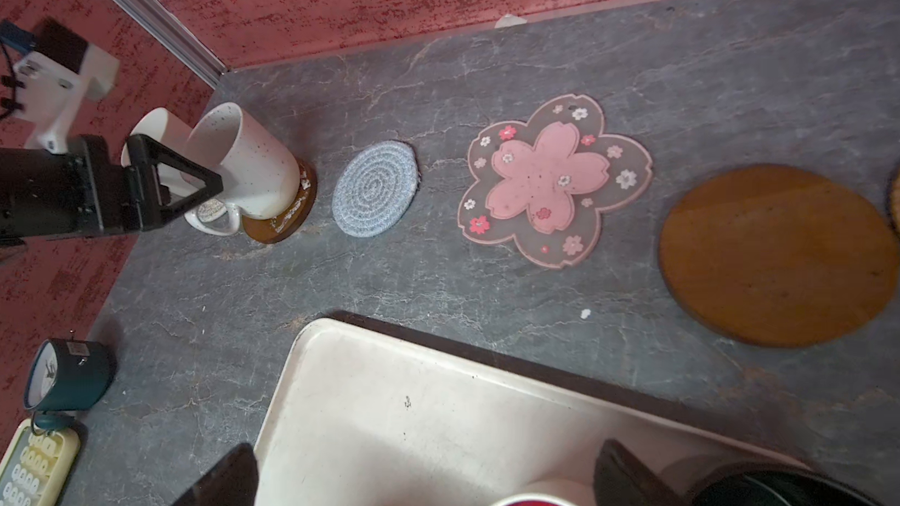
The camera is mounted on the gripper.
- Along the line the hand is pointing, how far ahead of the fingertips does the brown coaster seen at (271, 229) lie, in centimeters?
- 33.9 centimeters
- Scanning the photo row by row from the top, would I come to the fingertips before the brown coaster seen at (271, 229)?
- no
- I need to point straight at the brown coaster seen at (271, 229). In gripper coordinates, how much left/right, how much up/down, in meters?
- left 0.178 meters, down 0.077 meters
